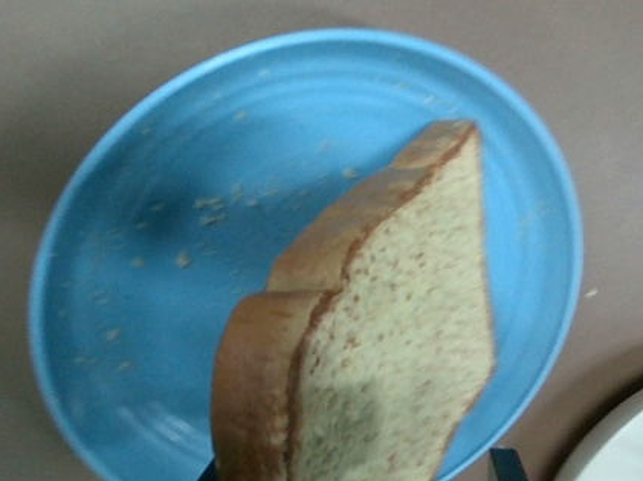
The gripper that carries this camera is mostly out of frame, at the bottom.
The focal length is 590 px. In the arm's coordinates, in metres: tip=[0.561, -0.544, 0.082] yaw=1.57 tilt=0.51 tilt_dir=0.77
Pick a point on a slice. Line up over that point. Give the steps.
Slice: at (371, 384)
Spot straight below the gripper: (367, 474)
Error right in the image ≈ 0.004 m
Error up in the image ≈ 0.027 m
Image right, in the arm's axes = (cos(yaw), sin(yaw)) = (cos(1.57), sin(1.57)) = (0.001, 1.000)
Image up, in the arm's axes = (-sin(yaw), cos(yaw)) = (-1.000, 0.001)
Move = error right × image right + error up × image up = 0.004 × (0.001, 1.000) + 0.027 × (-1.000, 0.001) = (-0.027, 0.004) m
Goal = tip + move = (0.561, -0.544) + (-0.027, 0.004) = (0.534, -0.540) m
Distance to move = √((-0.027)² + 0.004²) = 0.027 m
Lined up to begin with (within 0.02 m)? 0.027 ≥ 0.02, so no
